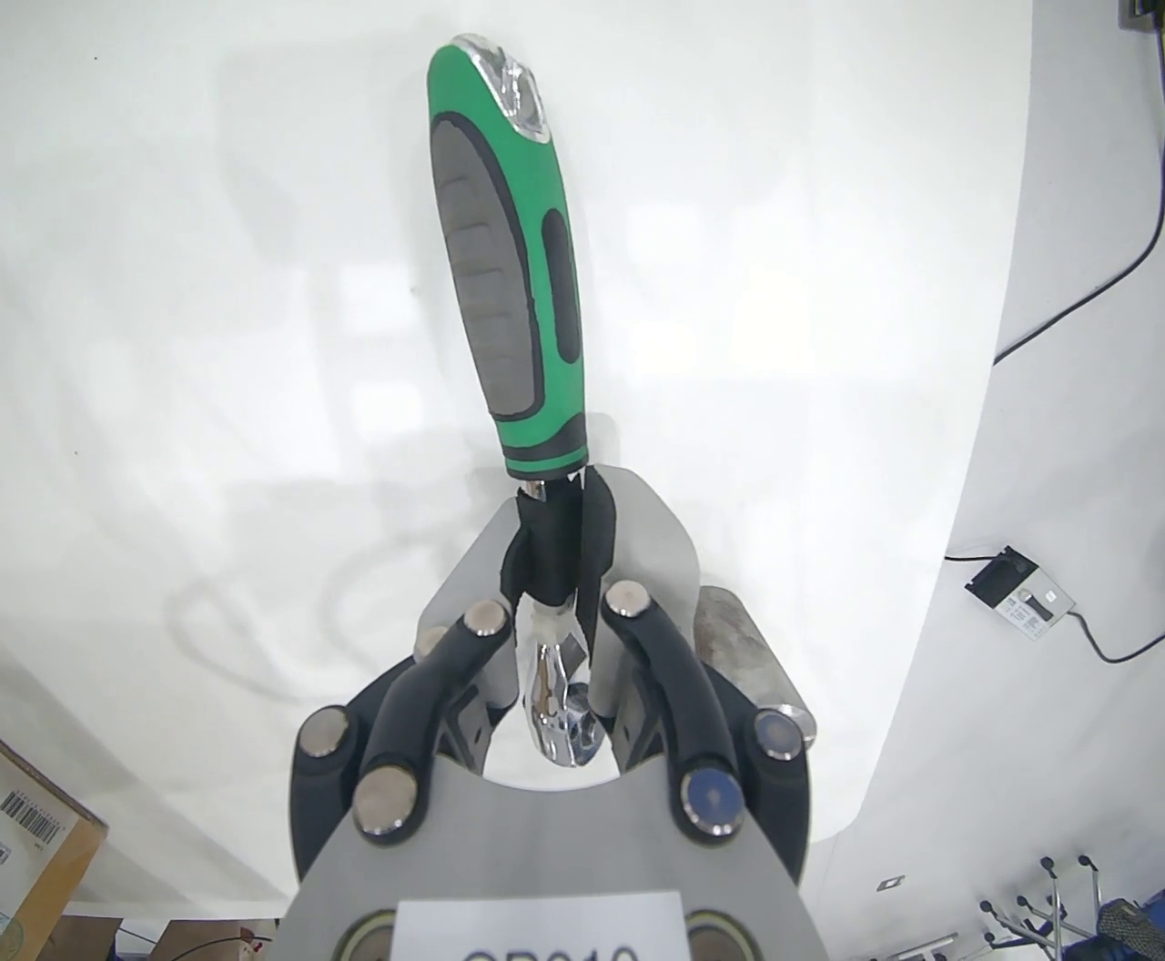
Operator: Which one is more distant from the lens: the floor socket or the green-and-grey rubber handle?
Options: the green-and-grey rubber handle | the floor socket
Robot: the floor socket
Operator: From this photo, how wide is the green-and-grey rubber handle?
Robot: 2.6 centimeters
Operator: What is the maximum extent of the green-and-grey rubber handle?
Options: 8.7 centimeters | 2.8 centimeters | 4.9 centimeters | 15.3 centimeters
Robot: 8.7 centimeters
